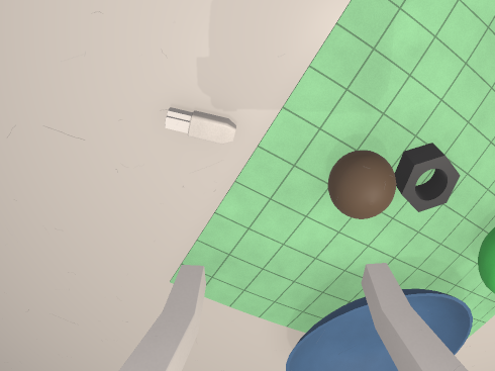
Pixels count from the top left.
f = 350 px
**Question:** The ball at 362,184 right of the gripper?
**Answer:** Yes.

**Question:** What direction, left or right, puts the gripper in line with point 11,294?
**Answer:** That's left.

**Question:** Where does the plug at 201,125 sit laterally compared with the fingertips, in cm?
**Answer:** 4.3 cm left to line up with the plug at 201,125.

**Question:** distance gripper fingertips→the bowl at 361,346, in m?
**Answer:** Close to 0.275 m.

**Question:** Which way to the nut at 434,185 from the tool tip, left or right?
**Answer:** Looks like right.

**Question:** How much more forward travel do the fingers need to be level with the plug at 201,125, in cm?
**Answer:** Approximately 11.0 cm.

